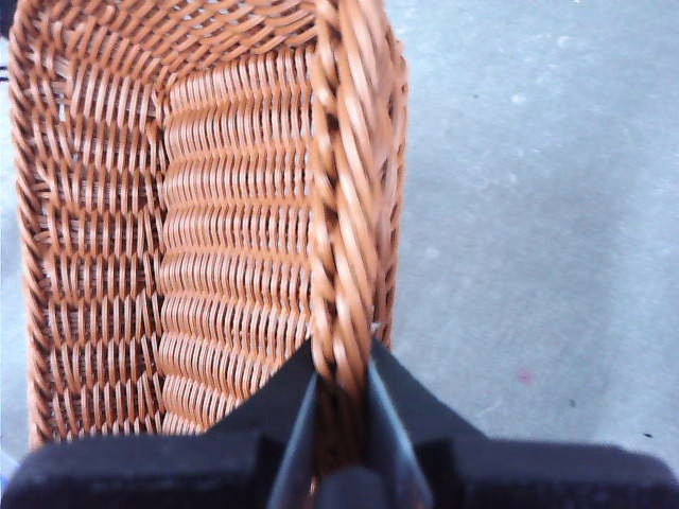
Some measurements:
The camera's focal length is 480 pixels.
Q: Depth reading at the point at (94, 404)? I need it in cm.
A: 23.5 cm
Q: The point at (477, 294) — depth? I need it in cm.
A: 40.2 cm
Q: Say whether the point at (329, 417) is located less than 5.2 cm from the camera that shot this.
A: no
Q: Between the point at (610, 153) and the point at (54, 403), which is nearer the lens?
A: the point at (54, 403)
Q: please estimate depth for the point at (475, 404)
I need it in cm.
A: 37.0 cm
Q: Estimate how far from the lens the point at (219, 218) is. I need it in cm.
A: 23.4 cm
